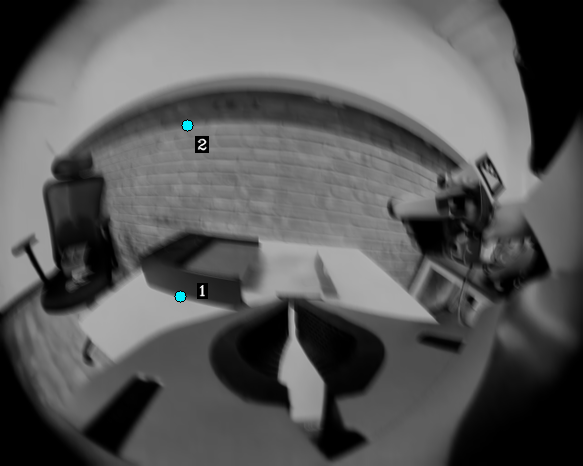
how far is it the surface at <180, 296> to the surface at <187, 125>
Roughly 75.0 cm in a straight line.

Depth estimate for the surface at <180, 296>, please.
It's roughly 23.8 cm from the lens.

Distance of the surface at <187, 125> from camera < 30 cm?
no

